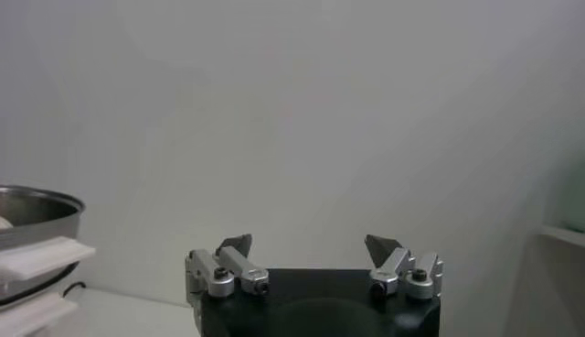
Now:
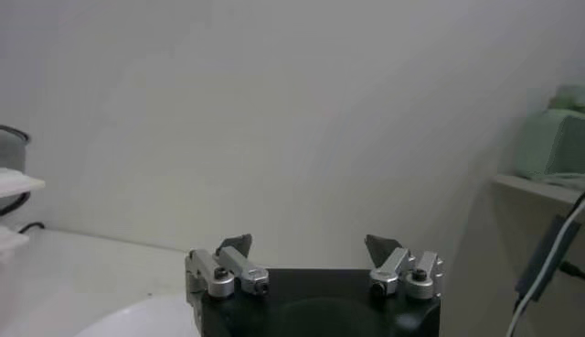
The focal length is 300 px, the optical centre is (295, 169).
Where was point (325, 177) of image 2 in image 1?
[358, 232]
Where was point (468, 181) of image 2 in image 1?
[511, 233]
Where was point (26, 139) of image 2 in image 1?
[81, 207]
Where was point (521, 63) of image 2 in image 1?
[552, 111]
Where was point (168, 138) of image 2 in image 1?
[204, 198]
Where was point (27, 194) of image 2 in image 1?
[79, 260]
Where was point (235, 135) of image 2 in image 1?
[267, 193]
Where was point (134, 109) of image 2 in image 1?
[174, 172]
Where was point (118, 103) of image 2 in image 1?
[159, 166]
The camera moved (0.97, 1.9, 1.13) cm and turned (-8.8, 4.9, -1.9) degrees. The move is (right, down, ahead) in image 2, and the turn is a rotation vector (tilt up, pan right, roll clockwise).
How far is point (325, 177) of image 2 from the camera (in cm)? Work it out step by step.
In image 1: (358, 232)
Lens distortion: small
Corrected for the turn = (358, 232) rotated by (8.8, -4.9, 1.9) degrees = (329, 186)
Shift in y = 186 - 177 = 9 px, too small to triangulate
Depth by eye ≈ 58.3 cm
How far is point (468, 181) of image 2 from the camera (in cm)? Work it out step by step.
In image 1: (511, 233)
Lens distortion: small
Corrected for the turn = (511, 233) rotated by (8.8, -4.9, 1.9) degrees = (469, 190)
Shift in y = 190 - 181 = 9 px, too small to triangulate
Depth by eye ≈ 57.8 cm
